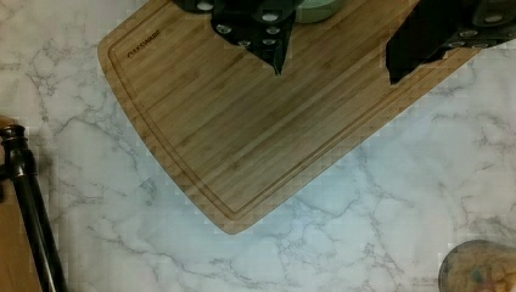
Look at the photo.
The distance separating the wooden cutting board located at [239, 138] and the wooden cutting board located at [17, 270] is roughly 27.2 centimeters.
